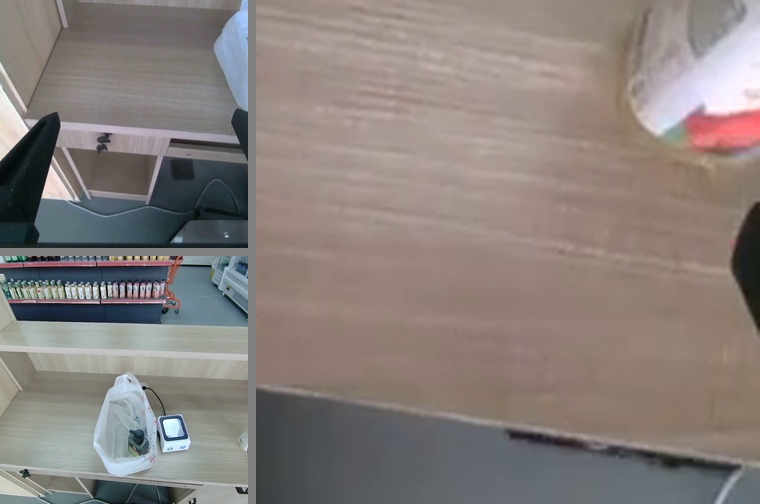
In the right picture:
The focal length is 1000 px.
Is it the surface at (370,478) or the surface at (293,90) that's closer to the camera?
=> the surface at (293,90)
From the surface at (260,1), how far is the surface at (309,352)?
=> 12.3 cm
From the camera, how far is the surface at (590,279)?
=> 34.7 cm
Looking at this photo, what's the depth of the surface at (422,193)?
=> 33.9 cm
